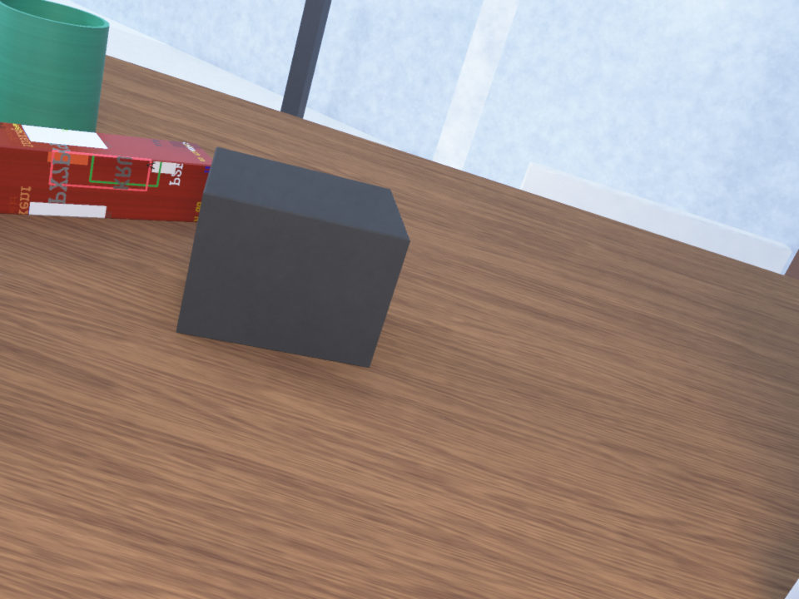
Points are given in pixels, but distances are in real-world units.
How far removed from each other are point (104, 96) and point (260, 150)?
0.154 meters

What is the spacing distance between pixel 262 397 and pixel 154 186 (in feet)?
0.642

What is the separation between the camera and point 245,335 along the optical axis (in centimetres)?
38.5

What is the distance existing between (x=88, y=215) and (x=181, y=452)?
0.225m

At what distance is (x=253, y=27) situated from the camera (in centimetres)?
449.8

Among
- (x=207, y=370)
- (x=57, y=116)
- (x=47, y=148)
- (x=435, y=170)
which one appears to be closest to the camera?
(x=207, y=370)

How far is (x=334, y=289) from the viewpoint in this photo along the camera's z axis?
0.380 metres

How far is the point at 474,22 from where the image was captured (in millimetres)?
3814

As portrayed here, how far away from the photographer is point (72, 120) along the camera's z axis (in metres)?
0.522

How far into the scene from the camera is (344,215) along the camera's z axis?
1.236 ft

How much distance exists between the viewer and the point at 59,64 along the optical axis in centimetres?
49.9

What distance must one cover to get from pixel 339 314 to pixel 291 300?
0.083ft

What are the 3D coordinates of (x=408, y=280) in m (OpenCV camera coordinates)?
(0.006, -0.013, 0.527)

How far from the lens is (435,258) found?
1.911 ft

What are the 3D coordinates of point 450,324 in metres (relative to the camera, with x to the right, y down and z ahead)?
(0.032, 0.016, 0.484)

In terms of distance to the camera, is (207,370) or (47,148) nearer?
(207,370)

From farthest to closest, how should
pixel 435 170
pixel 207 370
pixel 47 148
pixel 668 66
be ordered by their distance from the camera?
pixel 668 66
pixel 435 170
pixel 47 148
pixel 207 370

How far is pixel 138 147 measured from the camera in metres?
0.484

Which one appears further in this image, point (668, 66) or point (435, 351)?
point (668, 66)

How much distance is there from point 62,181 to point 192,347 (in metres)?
0.154

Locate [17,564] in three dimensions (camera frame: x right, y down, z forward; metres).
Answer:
(-0.118, 0.081, 0.234)

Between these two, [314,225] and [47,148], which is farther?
[47,148]

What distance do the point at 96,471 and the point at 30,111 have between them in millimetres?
324
